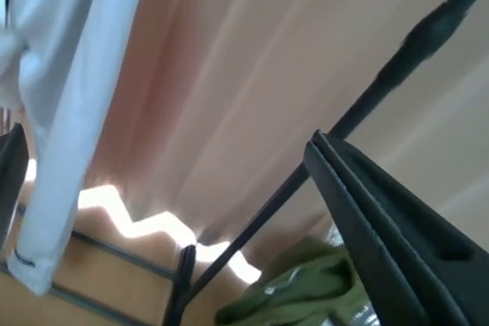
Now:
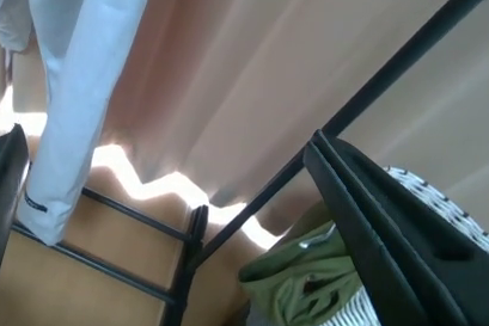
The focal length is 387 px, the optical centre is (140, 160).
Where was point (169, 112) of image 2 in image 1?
[154, 161]
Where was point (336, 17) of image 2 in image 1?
[296, 80]
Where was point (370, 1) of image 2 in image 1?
[324, 67]
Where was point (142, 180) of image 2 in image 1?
[133, 219]
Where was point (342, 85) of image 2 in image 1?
[309, 136]
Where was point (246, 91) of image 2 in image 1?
[223, 142]
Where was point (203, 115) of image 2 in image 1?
[186, 163]
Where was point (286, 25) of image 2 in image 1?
[253, 87]
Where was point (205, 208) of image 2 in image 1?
[192, 247]
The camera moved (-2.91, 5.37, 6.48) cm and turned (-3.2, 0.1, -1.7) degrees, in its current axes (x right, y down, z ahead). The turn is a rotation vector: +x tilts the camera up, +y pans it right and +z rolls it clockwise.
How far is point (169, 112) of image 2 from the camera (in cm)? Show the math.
Match in image 1: (154, 161)
Lens distortion: small
Without the rotation = (154, 161) rotated by (3.2, -0.1, 1.7) degrees = (154, 140)
Parallax in y = 140 - 112 = 28 px
Pixels from centre = 140 - 160 = -20 px
Depth = (focal length * move down - pixels from centre * move ahead) / parallax = (387 * 5.37 - (-20) * 6.48) / 28 = (2078.19 - (-129.6)) / 28 = 2207.79 / 28 = 78.8 cm
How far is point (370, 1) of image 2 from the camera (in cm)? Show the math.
Match in image 1: (324, 67)
Lens distortion: small
Without the rotation = (324, 67) rotated by (3.2, -0.1, 1.7) degrees = (329, 50)
Parallax in y = 50 - 1 = 49 px
Pixels from centre = 50 - 160 = -110 px
Depth = (focal length * move down - pixels from centre * move ahead) / parallax = (387 * 5.37 - (-110) * 6.48) / 49 = (2078.19 - (-712.8)) / 49 = 2790.99 / 49 = 57.0 cm
